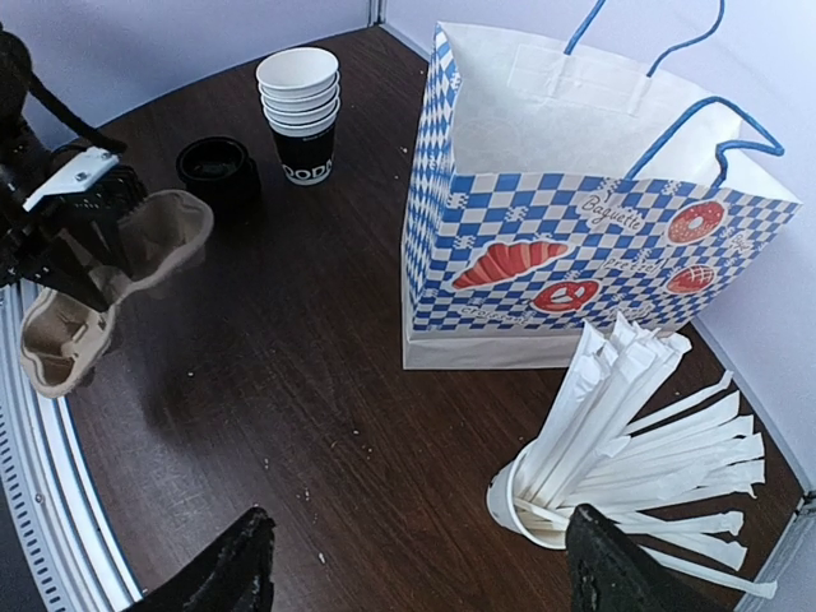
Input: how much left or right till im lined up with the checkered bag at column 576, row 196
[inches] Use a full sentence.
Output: Laterally, the checkered bag at column 576, row 196 lies away from the gripper tips by 3.3 in right.
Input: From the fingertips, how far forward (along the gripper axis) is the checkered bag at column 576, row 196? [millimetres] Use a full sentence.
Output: Looking down the gripper's axis, the fingertips are behind the checkered bag at column 576, row 196 by 153 mm.
